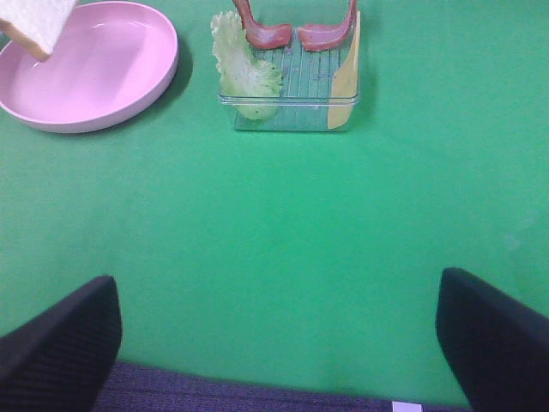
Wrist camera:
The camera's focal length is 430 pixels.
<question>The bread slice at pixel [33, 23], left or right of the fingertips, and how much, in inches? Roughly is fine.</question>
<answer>8 inches to the left</answer>
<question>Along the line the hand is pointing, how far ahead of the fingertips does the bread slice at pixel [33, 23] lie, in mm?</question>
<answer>About 309 millimetres</answer>
